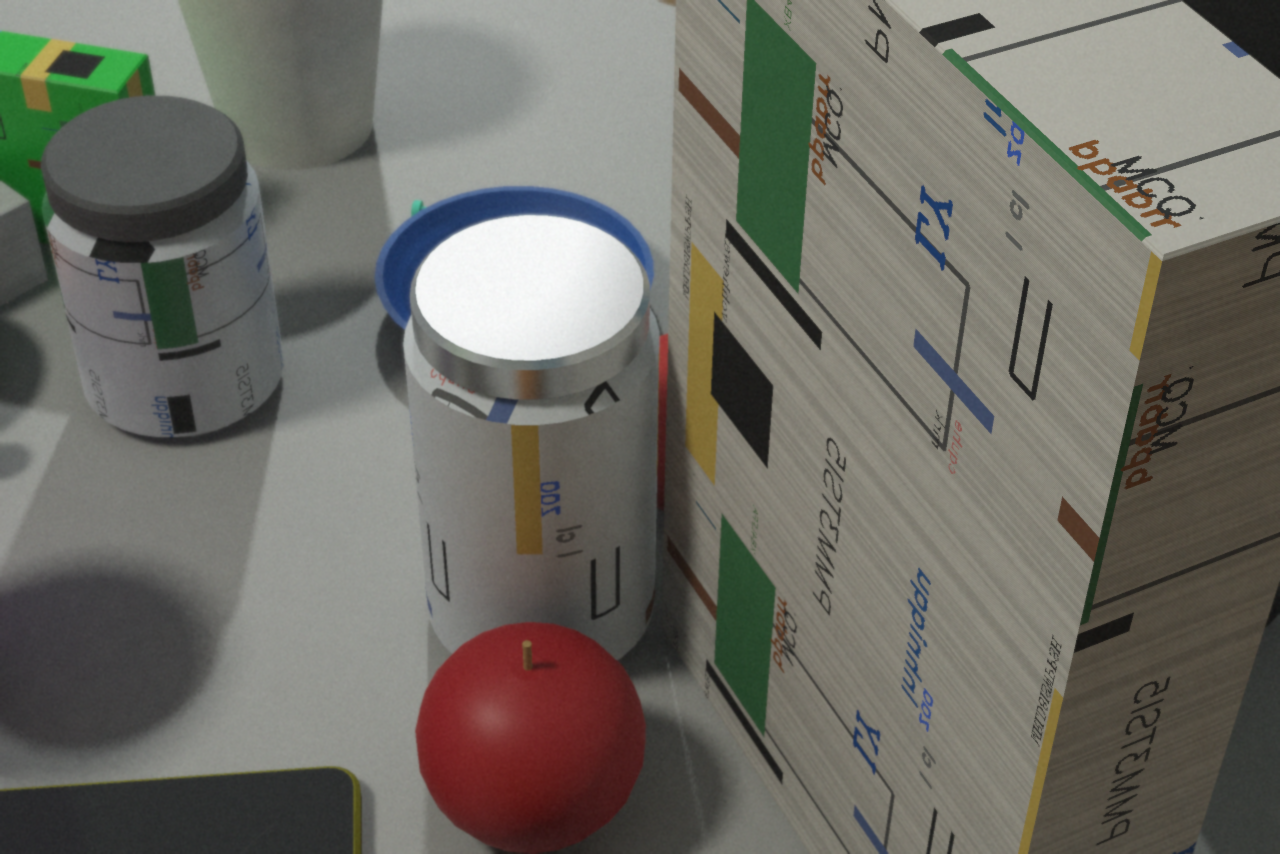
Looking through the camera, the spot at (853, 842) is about 59 cm away.
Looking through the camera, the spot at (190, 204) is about 69 cm away.
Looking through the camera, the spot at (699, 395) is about 60 cm away.
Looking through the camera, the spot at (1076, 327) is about 40 cm away.
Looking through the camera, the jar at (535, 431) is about 59 cm away.
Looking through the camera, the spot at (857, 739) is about 57 cm away.
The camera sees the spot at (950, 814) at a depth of 53 cm.
